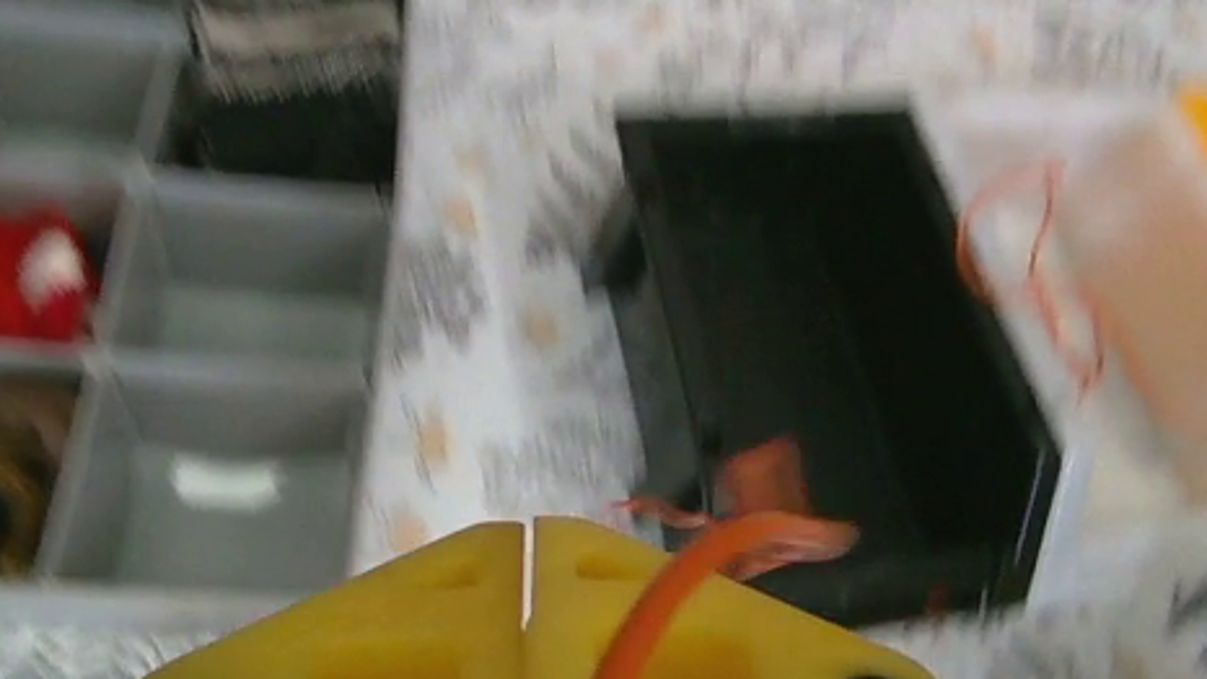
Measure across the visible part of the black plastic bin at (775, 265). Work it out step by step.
Actual size ~ 17.6 cm
Edges: (753, 116), (891, 619)
Apparent size = sqrt((891 - 753)**2 + (619 - 116)**2) = 522 px
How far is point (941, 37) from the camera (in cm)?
52.2
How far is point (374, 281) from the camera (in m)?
0.349
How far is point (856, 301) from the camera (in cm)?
40.4
